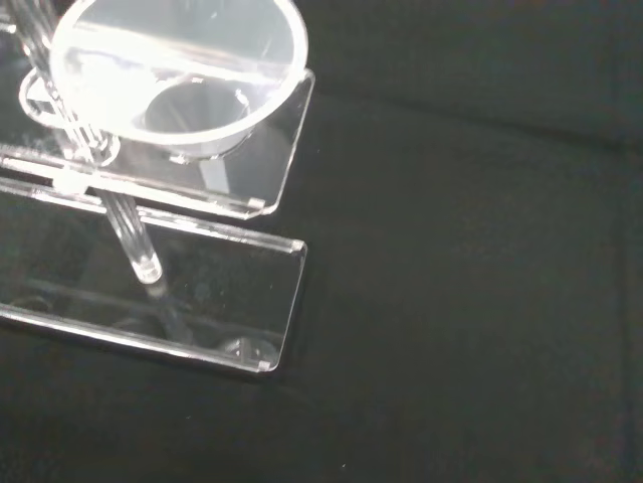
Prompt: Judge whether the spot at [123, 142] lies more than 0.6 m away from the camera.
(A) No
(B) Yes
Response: A

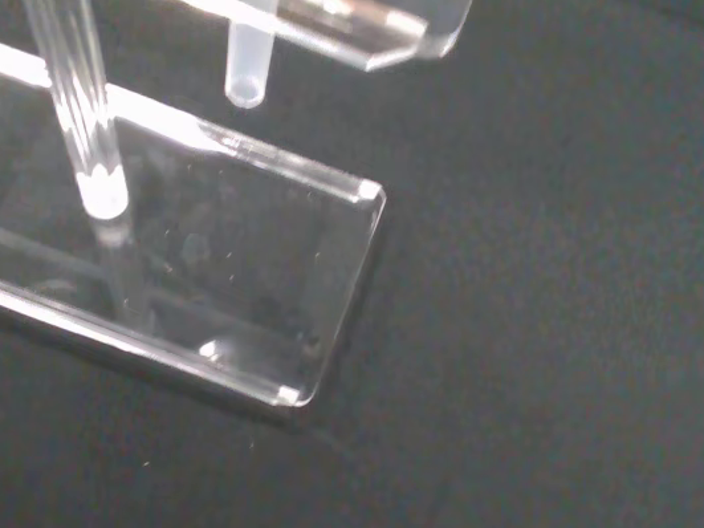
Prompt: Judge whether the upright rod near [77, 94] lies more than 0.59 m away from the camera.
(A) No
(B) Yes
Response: A

